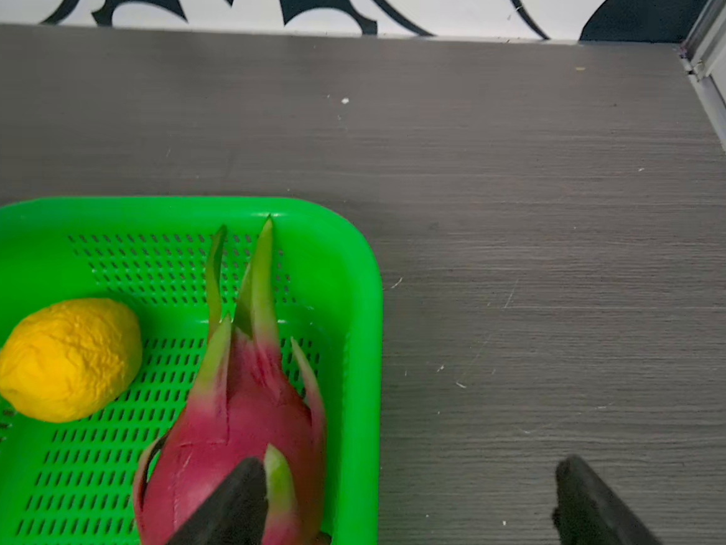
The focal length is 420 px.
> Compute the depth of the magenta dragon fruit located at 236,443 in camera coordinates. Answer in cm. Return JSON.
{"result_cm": 20.8}
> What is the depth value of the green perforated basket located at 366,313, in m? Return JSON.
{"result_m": 0.228}
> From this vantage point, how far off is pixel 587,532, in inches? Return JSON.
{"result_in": 3.0}
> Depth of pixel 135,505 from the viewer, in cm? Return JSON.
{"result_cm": 21.8}
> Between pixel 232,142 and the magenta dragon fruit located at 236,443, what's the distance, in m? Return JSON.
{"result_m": 0.302}
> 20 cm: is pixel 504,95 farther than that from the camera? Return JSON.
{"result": true}
